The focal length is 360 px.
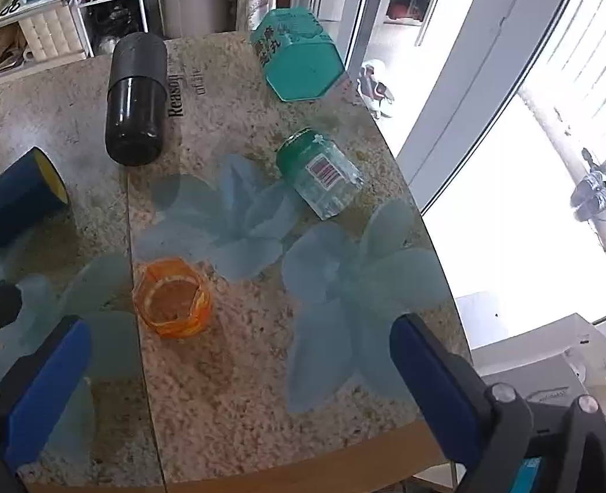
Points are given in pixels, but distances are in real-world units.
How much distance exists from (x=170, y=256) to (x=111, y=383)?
0.456 feet

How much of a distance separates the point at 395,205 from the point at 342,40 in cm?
95.5

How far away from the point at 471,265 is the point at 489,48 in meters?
0.936

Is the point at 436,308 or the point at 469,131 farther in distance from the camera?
the point at 469,131

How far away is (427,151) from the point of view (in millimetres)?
827

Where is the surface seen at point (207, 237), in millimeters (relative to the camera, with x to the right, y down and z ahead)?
(-96, -8, 354)

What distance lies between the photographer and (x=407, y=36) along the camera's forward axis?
1.734 meters

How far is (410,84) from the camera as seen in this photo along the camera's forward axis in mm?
1624

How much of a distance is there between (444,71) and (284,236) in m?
0.582

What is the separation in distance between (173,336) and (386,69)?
1.736 m

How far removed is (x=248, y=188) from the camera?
384 mm

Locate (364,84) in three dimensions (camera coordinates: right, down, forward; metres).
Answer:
(0.261, -0.623, 1.285)

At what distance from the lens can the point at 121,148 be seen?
32.5 centimetres

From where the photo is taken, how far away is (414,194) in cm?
93.8

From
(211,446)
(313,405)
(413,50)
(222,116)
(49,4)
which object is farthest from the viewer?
(413,50)

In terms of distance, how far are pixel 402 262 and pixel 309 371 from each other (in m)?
0.152

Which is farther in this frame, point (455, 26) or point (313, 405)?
point (455, 26)

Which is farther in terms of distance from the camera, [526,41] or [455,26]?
[455,26]

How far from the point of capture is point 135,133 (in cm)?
32.2

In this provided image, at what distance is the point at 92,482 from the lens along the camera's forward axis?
23.5 centimetres

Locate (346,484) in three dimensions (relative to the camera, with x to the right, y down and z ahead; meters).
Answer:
(0.050, 0.221, 0.278)

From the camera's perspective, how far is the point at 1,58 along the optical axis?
118.5 centimetres

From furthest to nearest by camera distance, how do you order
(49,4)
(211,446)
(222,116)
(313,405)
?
(49,4) > (222,116) > (313,405) > (211,446)
